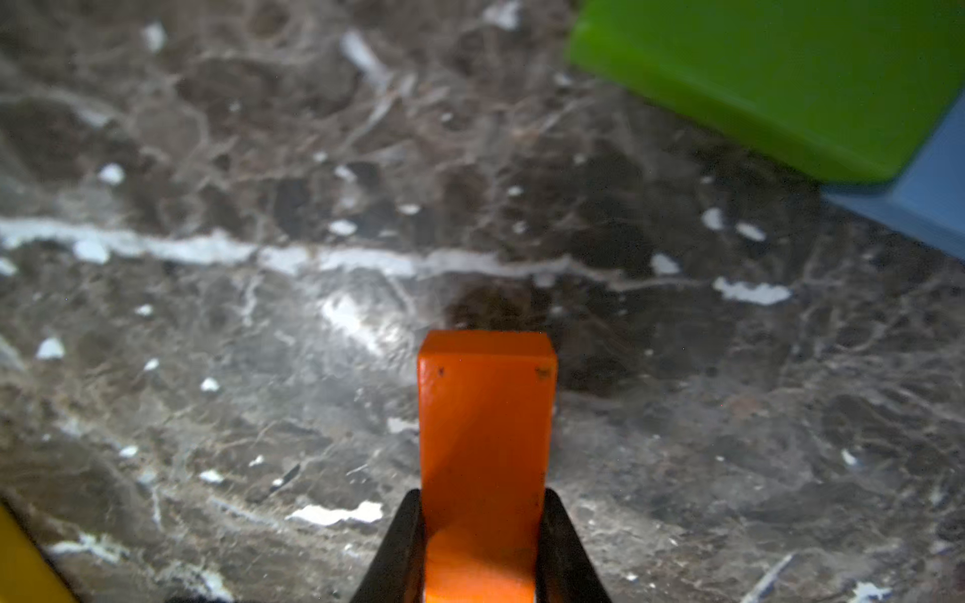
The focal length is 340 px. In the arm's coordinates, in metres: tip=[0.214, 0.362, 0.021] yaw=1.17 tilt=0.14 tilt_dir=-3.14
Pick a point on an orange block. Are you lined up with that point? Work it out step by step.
Orange block: pixel (485, 443)
Going straight down, the gripper lands at: (480, 500)
Error right in the picture ≈ 0.002 m
Error up in the picture ≈ 0.029 m
Picture right, in the arm's axes = (cos(yaw), sin(yaw)) = (cos(1.17), sin(1.17)) = (0.390, 0.921)
Picture up, in the arm's axes = (-sin(yaw), cos(yaw)) = (-0.921, 0.390)
Move = error right · picture right + error up · picture up = 0.002 · (0.390, 0.921) + 0.029 · (-0.921, 0.390) = (-0.026, 0.013) m
Target = tip + move = (0.214, 0.362) + (-0.026, 0.013) = (0.188, 0.375) m
Length of the move = √((-0.026)² + 0.013²) = 0.029 m
Lined up (within 0.02 m)? 0.029 ≥ 0.02, so no
